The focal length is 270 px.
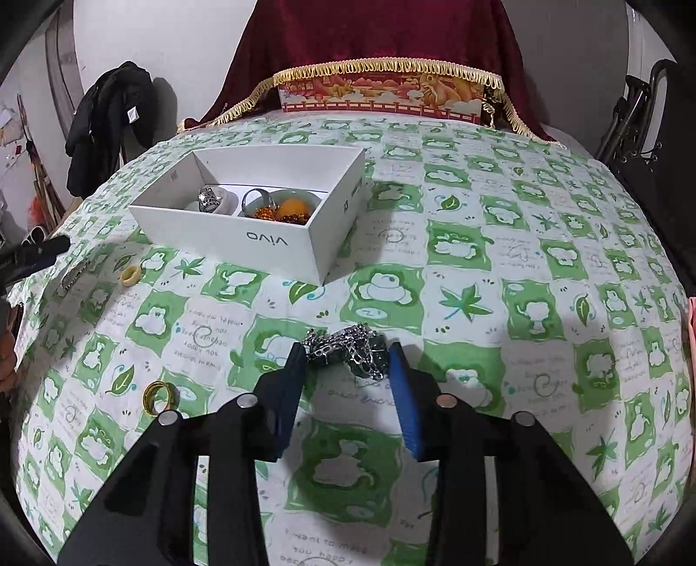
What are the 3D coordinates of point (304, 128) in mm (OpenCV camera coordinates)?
(-58, -223, 332)

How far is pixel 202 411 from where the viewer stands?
0.356ft

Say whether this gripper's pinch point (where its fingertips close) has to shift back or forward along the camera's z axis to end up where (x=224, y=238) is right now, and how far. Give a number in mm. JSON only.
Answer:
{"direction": "forward", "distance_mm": 21}

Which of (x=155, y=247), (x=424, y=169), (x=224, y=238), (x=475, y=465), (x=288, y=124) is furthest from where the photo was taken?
(x=288, y=124)

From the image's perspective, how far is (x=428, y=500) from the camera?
78 millimetres

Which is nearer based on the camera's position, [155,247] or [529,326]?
[529,326]

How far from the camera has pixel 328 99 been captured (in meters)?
0.43

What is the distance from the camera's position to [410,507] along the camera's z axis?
77 millimetres

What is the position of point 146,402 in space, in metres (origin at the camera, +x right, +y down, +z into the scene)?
(-0.112, 0.066, 0.108)

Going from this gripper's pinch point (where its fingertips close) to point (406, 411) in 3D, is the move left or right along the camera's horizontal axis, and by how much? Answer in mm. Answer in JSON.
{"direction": "right", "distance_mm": 19}

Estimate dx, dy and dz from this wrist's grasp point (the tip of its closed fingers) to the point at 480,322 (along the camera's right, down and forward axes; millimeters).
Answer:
(72, -16, 0)

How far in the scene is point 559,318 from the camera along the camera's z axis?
0.12m

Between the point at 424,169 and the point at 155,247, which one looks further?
the point at 424,169

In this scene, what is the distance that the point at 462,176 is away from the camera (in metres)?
0.23

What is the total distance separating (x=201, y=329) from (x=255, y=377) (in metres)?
0.05

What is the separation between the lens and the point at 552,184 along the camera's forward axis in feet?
0.74

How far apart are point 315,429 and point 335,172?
0.577 ft

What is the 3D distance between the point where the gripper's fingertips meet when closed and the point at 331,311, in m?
0.03

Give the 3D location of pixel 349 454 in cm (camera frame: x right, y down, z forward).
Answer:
(0.2, 7.1, 9.6)

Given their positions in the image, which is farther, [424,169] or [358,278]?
[424,169]

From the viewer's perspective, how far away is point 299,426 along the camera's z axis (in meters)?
0.10

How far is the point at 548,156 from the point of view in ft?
0.91

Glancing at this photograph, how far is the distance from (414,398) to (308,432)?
0.05 m

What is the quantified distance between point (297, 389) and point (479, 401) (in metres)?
0.08

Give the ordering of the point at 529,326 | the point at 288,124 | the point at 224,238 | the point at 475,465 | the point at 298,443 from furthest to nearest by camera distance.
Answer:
the point at 288,124
the point at 224,238
the point at 529,326
the point at 298,443
the point at 475,465

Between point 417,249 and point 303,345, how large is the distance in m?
0.09

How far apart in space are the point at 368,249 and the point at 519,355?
11.1cm
